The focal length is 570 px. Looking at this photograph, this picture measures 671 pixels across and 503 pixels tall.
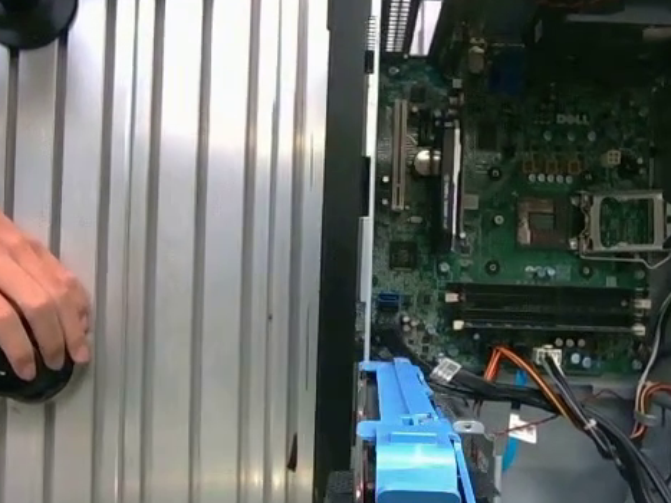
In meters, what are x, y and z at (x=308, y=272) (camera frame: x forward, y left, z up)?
(0.471, 0.022, -0.017)

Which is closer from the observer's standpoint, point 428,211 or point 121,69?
point 428,211

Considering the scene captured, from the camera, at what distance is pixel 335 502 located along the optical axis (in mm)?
131

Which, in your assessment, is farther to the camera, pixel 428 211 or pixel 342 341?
pixel 428 211

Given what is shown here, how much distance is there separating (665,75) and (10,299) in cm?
51.8

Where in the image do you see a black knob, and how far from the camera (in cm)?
(5, 380), 42.1 cm

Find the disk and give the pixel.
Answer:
(417, 480)

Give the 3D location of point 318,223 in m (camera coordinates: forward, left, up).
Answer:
(0.473, 0.014, 0.023)

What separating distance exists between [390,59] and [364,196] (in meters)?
0.202

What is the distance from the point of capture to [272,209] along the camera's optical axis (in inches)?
18.74

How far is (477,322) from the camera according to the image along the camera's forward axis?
427mm

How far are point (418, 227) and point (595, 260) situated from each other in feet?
0.469

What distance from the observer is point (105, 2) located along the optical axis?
495 millimetres

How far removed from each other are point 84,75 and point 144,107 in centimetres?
5.7

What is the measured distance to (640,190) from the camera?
425 millimetres

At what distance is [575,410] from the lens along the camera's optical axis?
0.382m

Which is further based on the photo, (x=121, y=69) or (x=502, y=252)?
(x=121, y=69)

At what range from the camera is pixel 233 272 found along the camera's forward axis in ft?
1.554

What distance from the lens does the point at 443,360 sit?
1.206 feet
